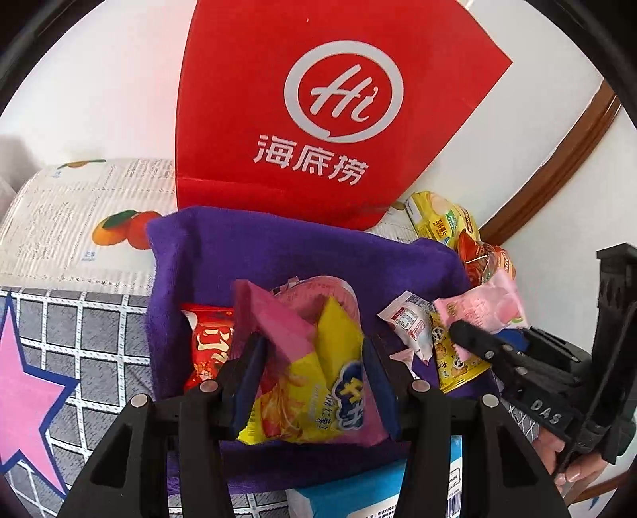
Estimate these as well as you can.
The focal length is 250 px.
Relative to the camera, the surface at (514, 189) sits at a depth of 42.4 cm.
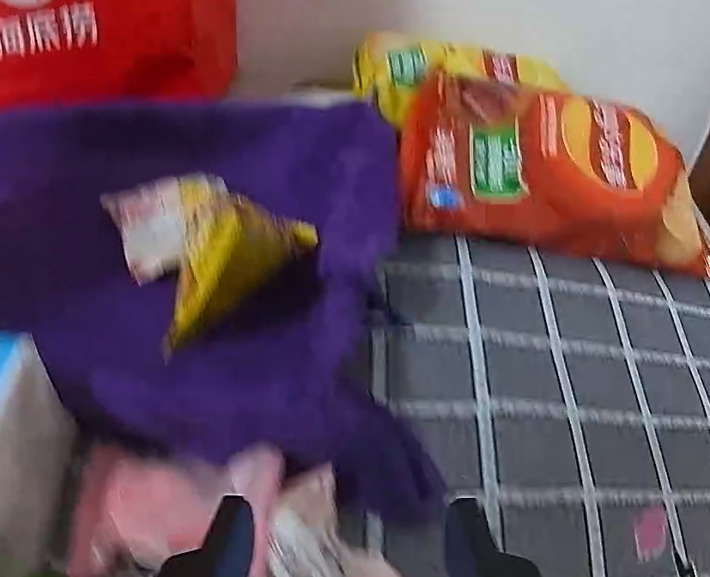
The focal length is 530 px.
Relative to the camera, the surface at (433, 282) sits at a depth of 25.3 cm.
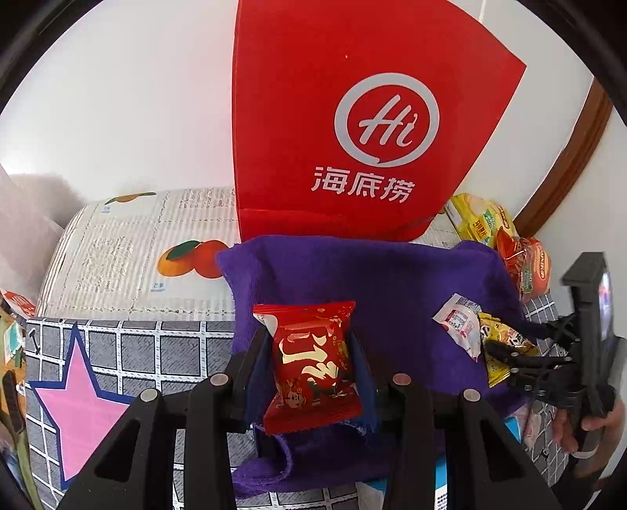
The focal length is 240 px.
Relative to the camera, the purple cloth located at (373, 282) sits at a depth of 23.9 cm.
